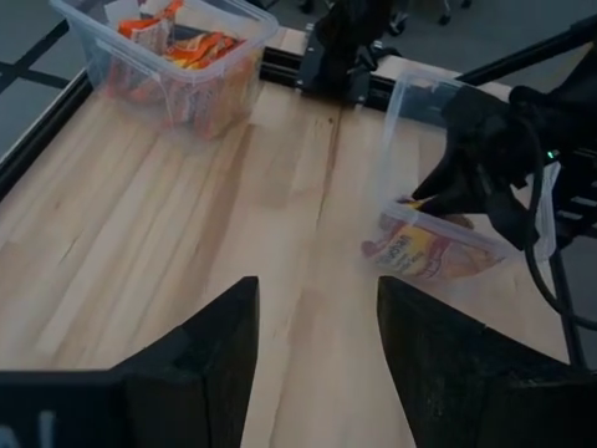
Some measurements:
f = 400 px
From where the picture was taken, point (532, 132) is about 13.4 inches away.
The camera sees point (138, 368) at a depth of 2.3 inches.
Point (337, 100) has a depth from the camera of 28.0 inches.
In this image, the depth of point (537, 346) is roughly 19.6 inches.
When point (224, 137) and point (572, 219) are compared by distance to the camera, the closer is point (224, 137).
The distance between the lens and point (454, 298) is 20.4 inches.
